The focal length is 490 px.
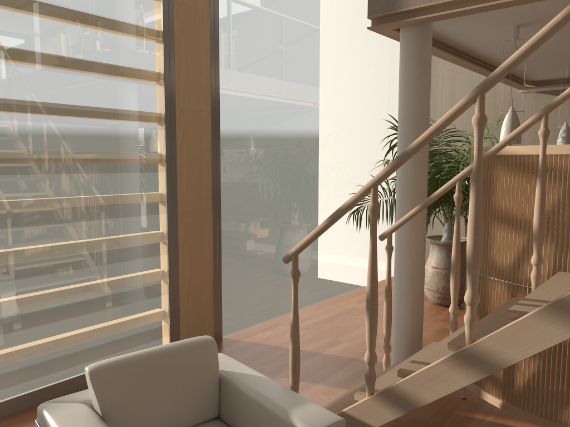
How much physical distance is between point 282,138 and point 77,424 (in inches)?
135

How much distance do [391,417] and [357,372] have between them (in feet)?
5.39

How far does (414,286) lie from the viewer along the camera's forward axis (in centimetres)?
326

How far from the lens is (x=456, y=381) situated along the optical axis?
1.85 m

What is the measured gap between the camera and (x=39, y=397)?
3159 millimetres

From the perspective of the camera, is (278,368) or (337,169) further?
(337,169)

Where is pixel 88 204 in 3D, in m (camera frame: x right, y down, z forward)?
(-1.32, -0.06, 3.33)

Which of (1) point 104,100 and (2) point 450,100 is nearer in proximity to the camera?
(1) point 104,100

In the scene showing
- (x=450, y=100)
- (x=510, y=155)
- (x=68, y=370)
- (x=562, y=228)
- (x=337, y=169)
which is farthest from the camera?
(x=450, y=100)

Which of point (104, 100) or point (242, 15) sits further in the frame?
point (242, 15)

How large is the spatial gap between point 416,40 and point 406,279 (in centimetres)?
154

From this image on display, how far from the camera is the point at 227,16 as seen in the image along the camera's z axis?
13.7 ft

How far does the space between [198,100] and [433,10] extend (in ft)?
6.28

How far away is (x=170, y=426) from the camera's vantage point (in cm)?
208

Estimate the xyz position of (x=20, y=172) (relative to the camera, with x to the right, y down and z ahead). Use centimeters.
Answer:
(-160, -25, 298)

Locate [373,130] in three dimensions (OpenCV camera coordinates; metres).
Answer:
(1.10, -1.03, 6.13)

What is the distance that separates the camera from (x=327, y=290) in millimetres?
5584

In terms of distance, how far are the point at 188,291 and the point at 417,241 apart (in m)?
1.89

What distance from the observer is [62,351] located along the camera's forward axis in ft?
10.7

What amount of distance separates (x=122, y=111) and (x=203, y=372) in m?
2.06

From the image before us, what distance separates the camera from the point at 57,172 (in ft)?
10.3

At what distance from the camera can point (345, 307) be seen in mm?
5287

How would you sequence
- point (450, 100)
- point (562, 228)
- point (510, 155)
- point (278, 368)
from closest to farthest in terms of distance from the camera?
point (562, 228) → point (510, 155) → point (278, 368) → point (450, 100)
